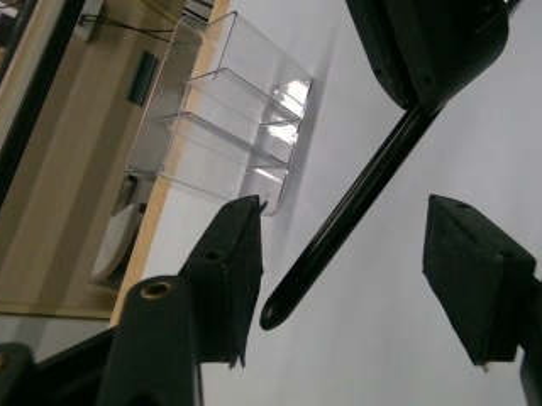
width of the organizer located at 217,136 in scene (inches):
4.4
